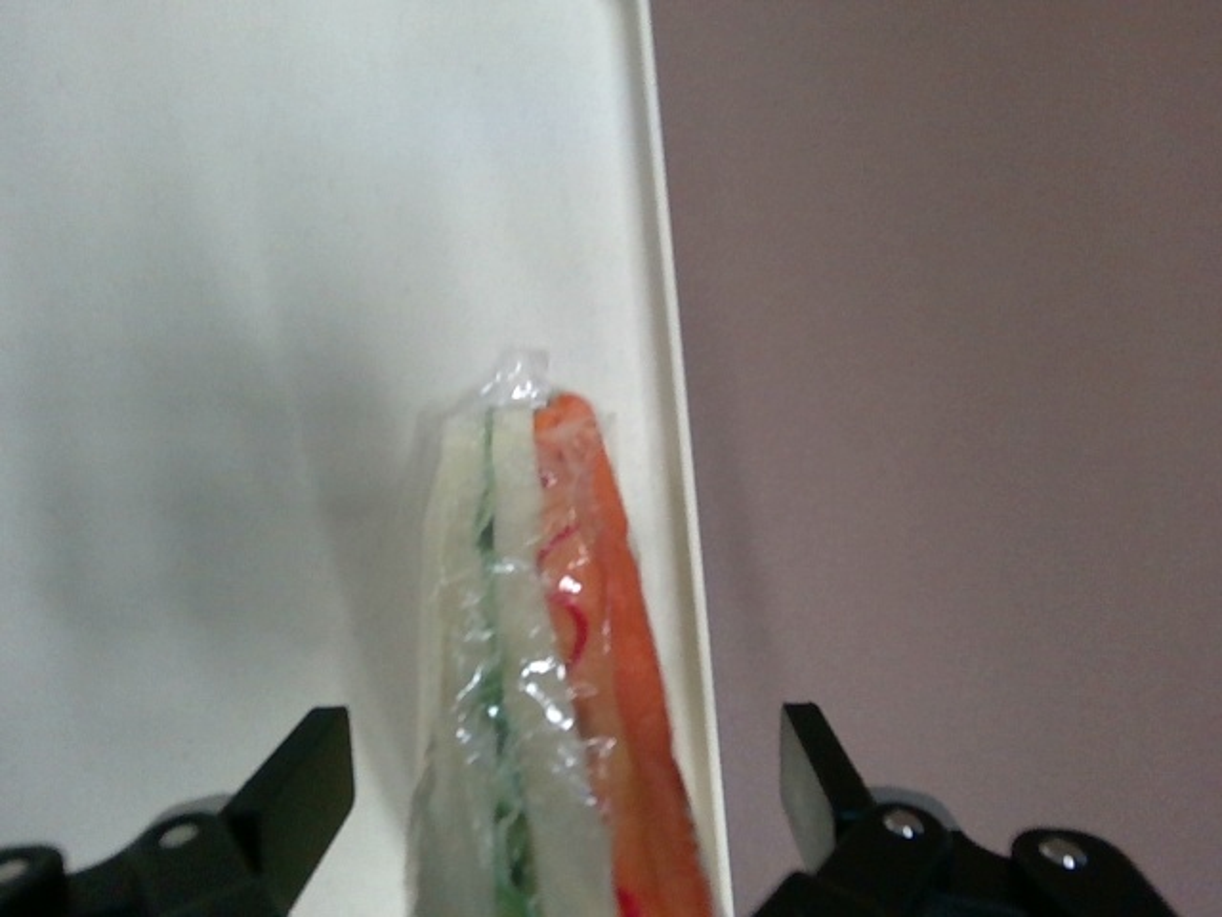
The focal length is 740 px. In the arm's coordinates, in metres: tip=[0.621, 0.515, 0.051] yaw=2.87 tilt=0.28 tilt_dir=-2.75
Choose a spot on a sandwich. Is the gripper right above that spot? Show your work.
Sandwich: pixel (545, 669)
Where the gripper would land: (573, 712)
Error right in the picture ≈ -0.006 m
Error up in the picture ≈ 0.012 m
Picture right, in the arm's axes = (cos(yaw), sin(yaw)) = (cos(2.87), sin(2.87)) = (-0.963, 0.268)
Picture up, in the arm's axes = (-sin(yaw), cos(yaw)) = (-0.268, -0.963)
Move = error right * picture right + error up * picture up = -0.006 * (-0.963, 0.268) + 0.012 * (-0.268, -0.963) = (0.003, -0.013) m
Target = tip + move = (0.621, 0.515) + (0.003, -0.013) = (0.624, 0.502) m
Distance to move = sqrt(0.003^2 + (-0.013)^2) = 0.013 m
Lined up (within 0.02 m)? 0.013 < 0.02, so yes
